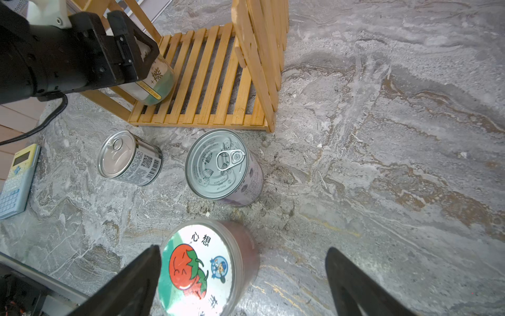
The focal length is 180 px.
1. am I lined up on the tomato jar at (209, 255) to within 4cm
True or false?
false
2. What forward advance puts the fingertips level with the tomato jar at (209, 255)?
4cm in the pointing direction.
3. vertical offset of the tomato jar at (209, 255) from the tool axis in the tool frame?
Move the gripper 6cm down.
